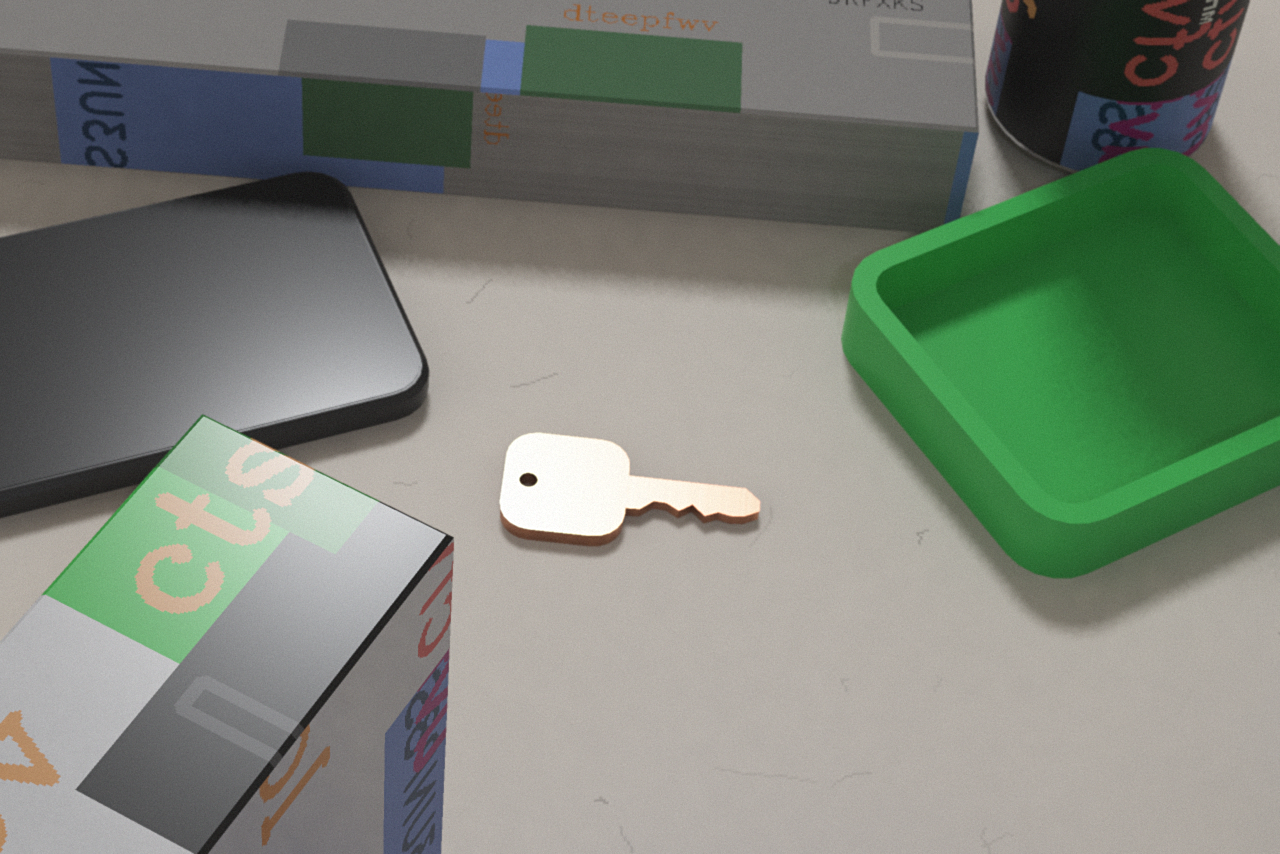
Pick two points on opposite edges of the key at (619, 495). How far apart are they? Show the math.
True size ~ 5.2 cm
Edge pixels: (503, 483), (758, 510)
Size in the image = sqrt((758 - 503)**2 + (510 - 483)**2) = 256 px
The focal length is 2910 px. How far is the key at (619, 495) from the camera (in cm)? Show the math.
Depth = focal length * true size / size in the image = 2910 * 5.2 / 256 = 59.1 cm
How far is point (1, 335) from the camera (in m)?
0.594
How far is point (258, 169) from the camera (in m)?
0.637
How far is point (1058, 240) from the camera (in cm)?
64.1
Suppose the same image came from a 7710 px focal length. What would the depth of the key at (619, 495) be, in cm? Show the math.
Depth = focal length * true size / size in the image = 7710 * 5.2 / 256 = 156.6 cm
